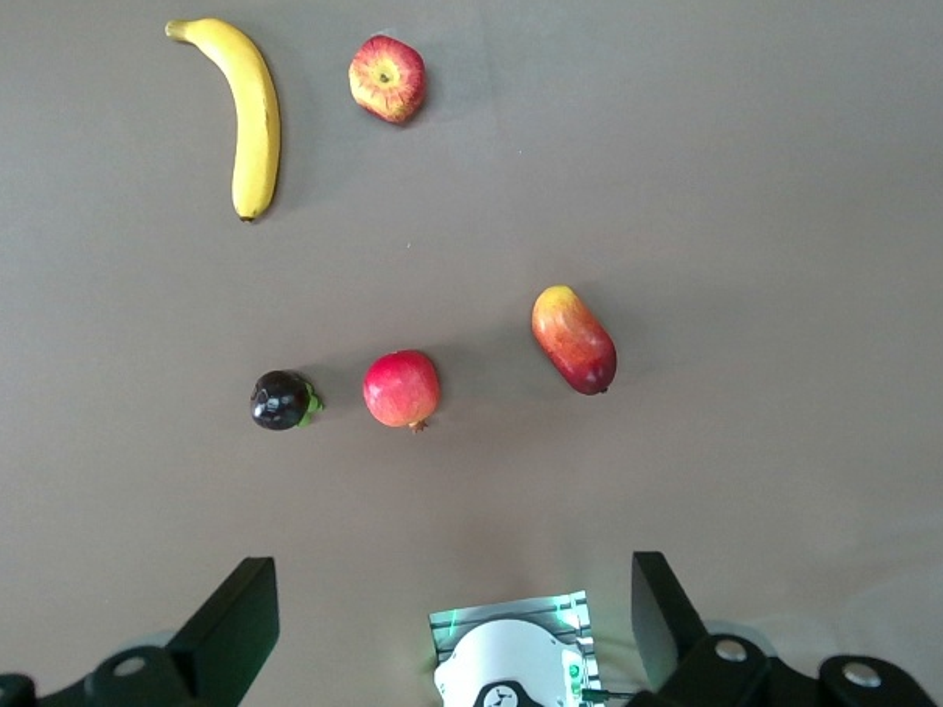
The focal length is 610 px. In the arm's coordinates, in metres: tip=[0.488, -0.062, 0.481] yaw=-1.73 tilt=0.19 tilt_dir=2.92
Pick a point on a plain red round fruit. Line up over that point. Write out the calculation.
Plain red round fruit: pixel (400, 380)
Going straight down, the gripper lands at: (491, 272)
Gap right in the image ≈ -0.091 m
Gap up in the image ≈ -0.097 m
Image right, in the arm's axes = (cos(yaw), sin(yaw)) = (cos(-1.73), sin(-1.73)) = (-0.159, -0.987)
Image up, in the arm's axes = (-sin(yaw), cos(yaw)) = (0.987, -0.159)
Move = gap right × image right + gap up × image up = -0.091 × (-0.159, -0.987) + (-0.097) × (0.987, -0.159) = (-0.081, 0.105) m
Goal = tip + move = (0.488, -0.062) + (-0.081, 0.105) = (0.407, 0.043) m
Length of the move = √((-0.081)² + 0.105²) = 0.133 m
Lined up before the move (within 0.02 m)? 0.133 ≥ 0.02, so no
